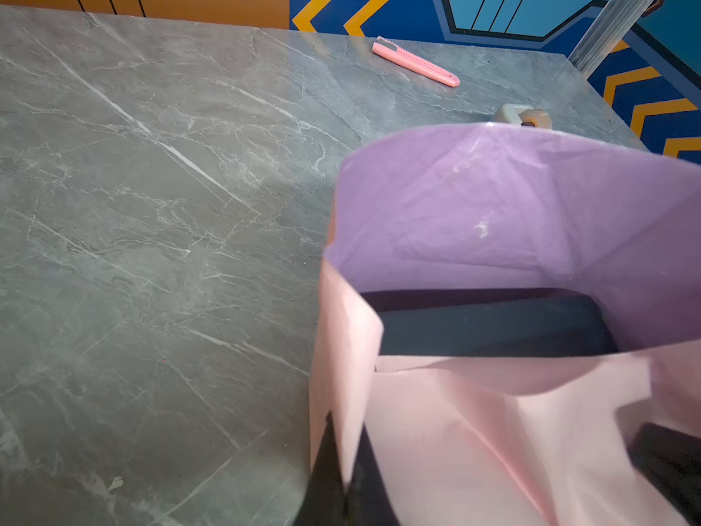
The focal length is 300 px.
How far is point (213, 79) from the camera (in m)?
0.36
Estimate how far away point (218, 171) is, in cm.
30.2
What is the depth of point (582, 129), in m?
0.46
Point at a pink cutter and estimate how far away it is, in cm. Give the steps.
Location: (384, 46)
Endpoints: (373, 43), (458, 85)
Apparent span = √((458 − 373)² + (85 − 43)²) = 95 px
Real span ≈ 14.1 cm
Depth = focal length × real span / apparent span = 300 × 14.1 / 95 = 44.5 cm
